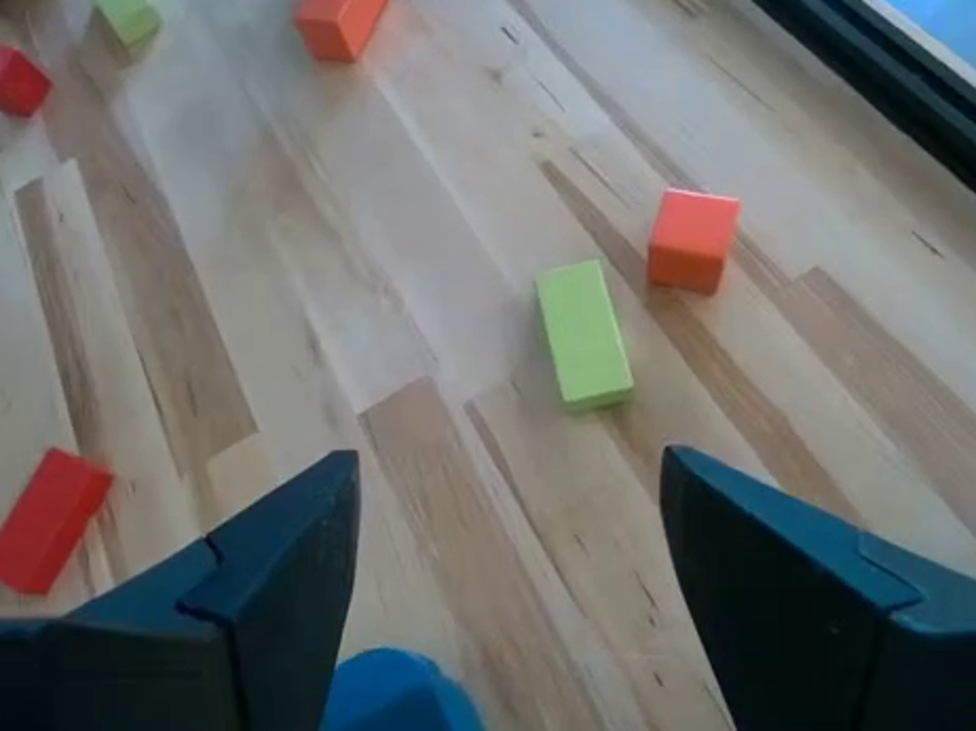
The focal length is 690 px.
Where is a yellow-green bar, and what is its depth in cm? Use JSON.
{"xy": [582, 336], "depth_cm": 28.7}
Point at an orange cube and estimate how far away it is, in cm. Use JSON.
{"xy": [691, 237], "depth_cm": 27.6}
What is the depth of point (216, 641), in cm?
5.7
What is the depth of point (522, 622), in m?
0.267
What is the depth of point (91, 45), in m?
0.457
